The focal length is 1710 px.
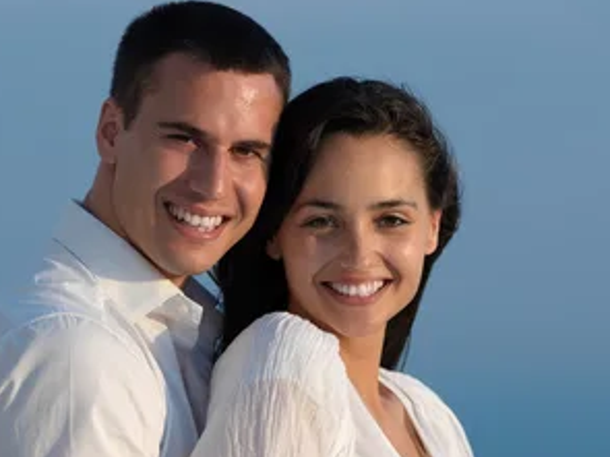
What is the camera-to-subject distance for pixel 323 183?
3329 millimetres

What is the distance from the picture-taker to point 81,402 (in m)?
2.78

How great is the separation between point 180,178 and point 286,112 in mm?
314

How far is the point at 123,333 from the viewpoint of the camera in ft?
9.67

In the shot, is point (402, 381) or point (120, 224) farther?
point (402, 381)

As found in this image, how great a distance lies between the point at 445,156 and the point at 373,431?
60 cm

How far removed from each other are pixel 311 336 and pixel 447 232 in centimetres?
74

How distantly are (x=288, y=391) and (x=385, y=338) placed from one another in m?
0.89

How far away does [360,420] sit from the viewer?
3330 millimetres

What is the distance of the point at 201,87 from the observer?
3162 millimetres

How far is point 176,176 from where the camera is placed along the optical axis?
3149 mm

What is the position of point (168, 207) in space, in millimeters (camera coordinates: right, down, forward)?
(-251, -38, 3163)

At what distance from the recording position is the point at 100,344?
9.33 ft

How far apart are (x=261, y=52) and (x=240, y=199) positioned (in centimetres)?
28

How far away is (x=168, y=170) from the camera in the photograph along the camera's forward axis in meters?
3.16

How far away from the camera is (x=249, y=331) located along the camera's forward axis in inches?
122

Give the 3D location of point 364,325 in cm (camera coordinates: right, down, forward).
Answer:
(12, 19, 340)

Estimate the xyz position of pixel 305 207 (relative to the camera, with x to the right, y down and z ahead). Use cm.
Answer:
(0, -4, 334)

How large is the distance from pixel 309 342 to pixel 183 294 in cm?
31

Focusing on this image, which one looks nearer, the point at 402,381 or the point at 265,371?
the point at 265,371
